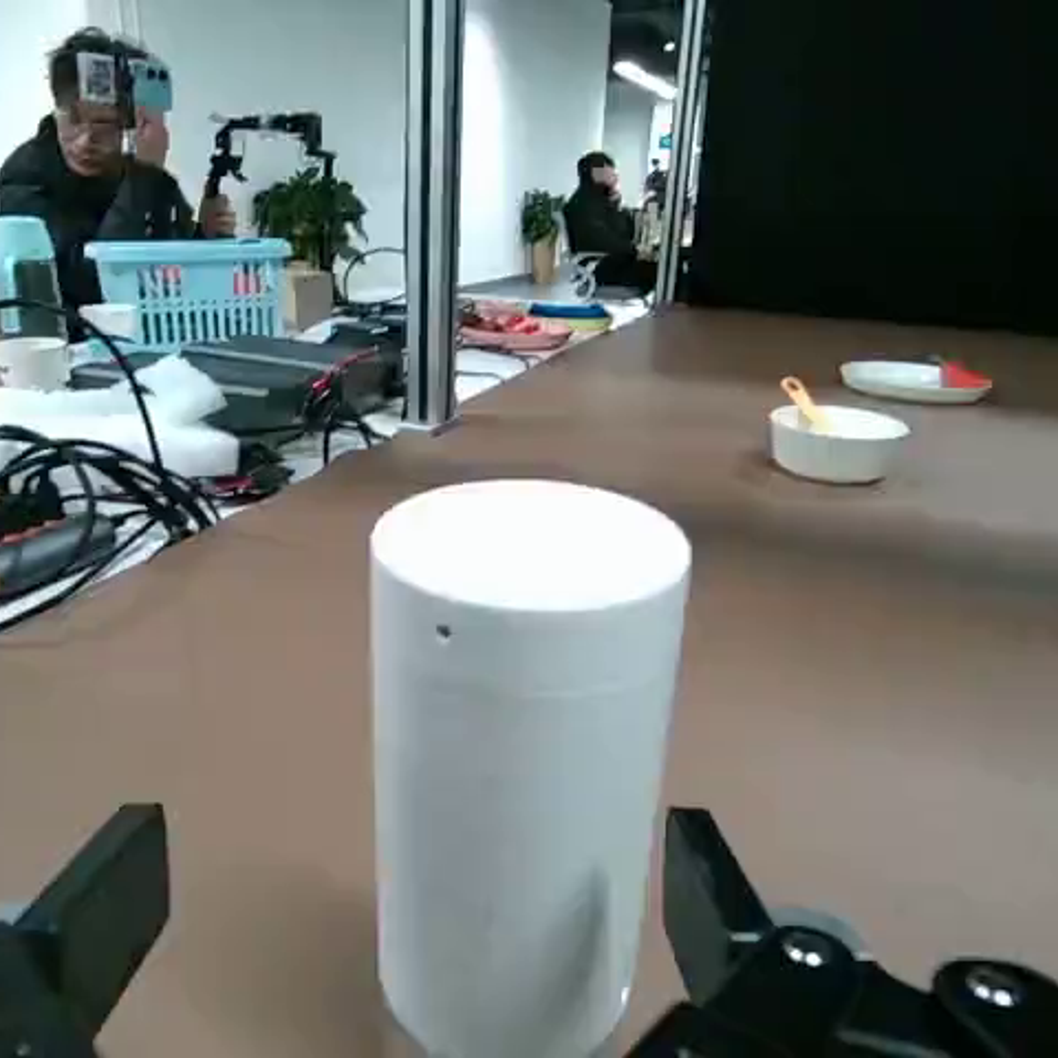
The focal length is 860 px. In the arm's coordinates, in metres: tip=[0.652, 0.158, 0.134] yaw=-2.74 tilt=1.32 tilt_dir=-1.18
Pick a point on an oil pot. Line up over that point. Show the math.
Oil pot: pixel (527, 748)
Going straight down, the gripper lands at: (421, 818)
Offset right in the image ≈ 0.019 m
Offset up in the image ≈ -0.005 m (measured in the arm's xy plane; from this camera angle, the point appears above the landing spot)
Image right, in the arm's axes = (cos(yaw), sin(yaw)) = (cos(-2.74), sin(-2.74)) = (-0.920, -0.391)
Image up, in the arm's axes = (-sin(yaw), cos(yaw)) = (0.391, -0.920)
Move = offset right · image right + offset up · image up = 0.019 · (-0.920, -0.391) + (-0.005) · (0.391, -0.920) = (-0.019, -0.003) m
Goal = tip + move = (0.652, 0.158) + (-0.019, -0.003) = (0.633, 0.155) m
Length of the move = √((-0.019)² + (-0.003)²) = 0.019 m
Lined up before the move (within 0.02 m)? 0.019 < 0.02, so yes
